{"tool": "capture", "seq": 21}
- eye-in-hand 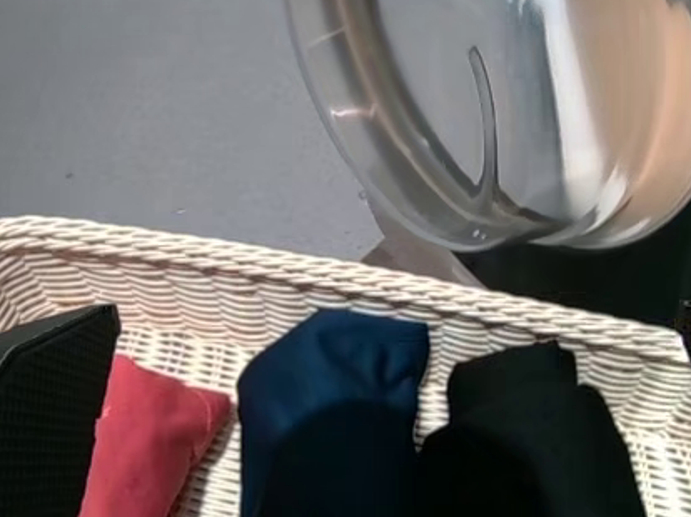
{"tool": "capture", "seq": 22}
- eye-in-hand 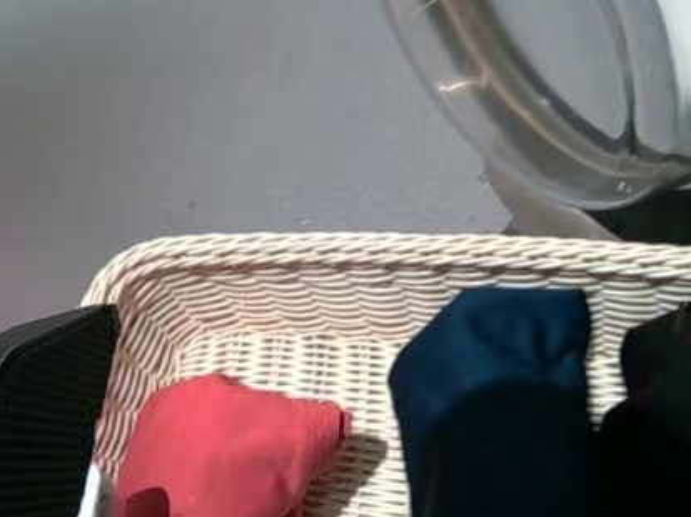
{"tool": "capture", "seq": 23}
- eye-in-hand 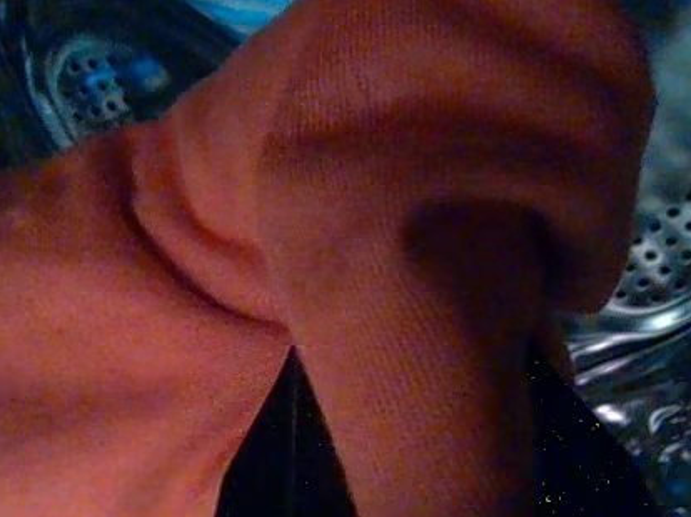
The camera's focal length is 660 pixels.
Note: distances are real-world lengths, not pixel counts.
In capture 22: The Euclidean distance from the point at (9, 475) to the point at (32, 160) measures 137 cm.
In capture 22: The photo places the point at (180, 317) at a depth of 37 cm.
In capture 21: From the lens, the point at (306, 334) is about 33 cm away.
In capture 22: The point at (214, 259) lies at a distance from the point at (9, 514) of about 28 cm.
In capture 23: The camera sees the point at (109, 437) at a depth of 13 cm.
